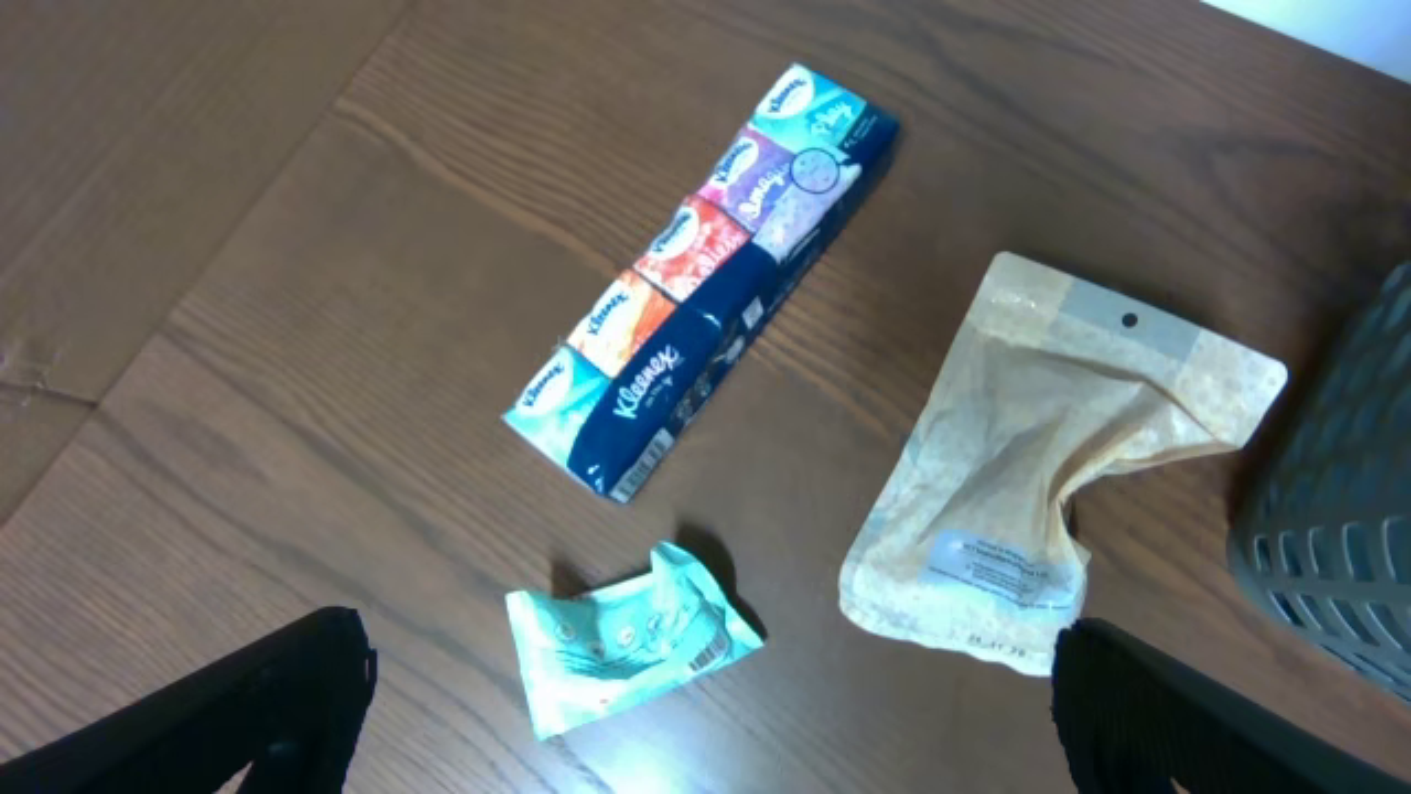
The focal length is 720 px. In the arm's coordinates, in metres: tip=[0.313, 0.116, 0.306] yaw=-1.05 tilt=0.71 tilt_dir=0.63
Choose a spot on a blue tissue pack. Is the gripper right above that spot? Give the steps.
Blue tissue pack: pixel (600, 420)
Spot straight below the gripper: (754, 596)
Offset right in the image ≈ -0.078 m
Offset up in the image ≈ 0.089 m
Image right, in the arm's axes = (cos(yaw), sin(yaw)) = (cos(-1.05), sin(-1.05)) = (0.498, -0.867)
Image up, in the arm's axes = (-sin(yaw), cos(yaw)) = (0.867, 0.498)
Move = offset right × image right + offset up × image up = -0.078 × (0.498, -0.867) + 0.089 × (0.867, 0.498) = (0.038, 0.112) m
Goal = tip + move = (0.313, 0.116) + (0.038, 0.112) = (0.351, 0.228) m
Length of the move = √(0.038² + 0.112²) = 0.118 m
Lined up (within 0.02 m)? 0.118 ≥ 0.02, so no
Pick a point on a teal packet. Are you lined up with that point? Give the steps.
Teal packet: pixel (614, 642)
Spot straight below the gripper: (754, 596)
Offset right in the image ≈ -0.074 m
Offset up in the image ≈ -0.024 m
Image right, in the arm's axes = (cos(yaw), sin(yaw)) = (cos(-1.05), sin(-1.05)) = (0.498, -0.867)
Image up, in the arm's axes = (-sin(yaw), cos(yaw)) = (0.867, 0.498)
Move = offset right × image right + offset up × image up = -0.074 × (0.498, -0.867) + (-0.024) × (0.867, 0.498) = (-0.058, 0.052) m
Goal = tip + move = (0.313, 0.116) + (-0.058, 0.052) = (0.255, 0.168) m
Length of the move = √((-0.058)² + 0.052²) = 0.078 m
Lined up (within 0.02 m)? 0.078 ≥ 0.02, so no
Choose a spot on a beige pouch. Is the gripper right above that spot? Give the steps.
Beige pouch: pixel (1090, 389)
Spot straight below the gripper: (754, 596)
Offset right in the image ≈ 0.176 m
Offset up in the image ≈ 0.108 m
Image right, in the arm's axes = (cos(yaw), sin(yaw)) = (cos(-1.05), sin(-1.05)) = (0.498, -0.867)
Image up, in the arm's axes = (-sin(yaw), cos(yaw)) = (0.867, 0.498)
Move = offset right × image right + offset up × image up = 0.176 × (0.498, -0.867) + 0.108 × (0.867, 0.498) = (0.181, -0.099) m
Goal = tip + move = (0.313, 0.116) + (0.181, -0.099) = (0.494, 0.017) m
Length of the move = √(0.181² + (-0.099)²) = 0.206 m
Lined up (within 0.02 m)? 0.206 ≥ 0.02, so no
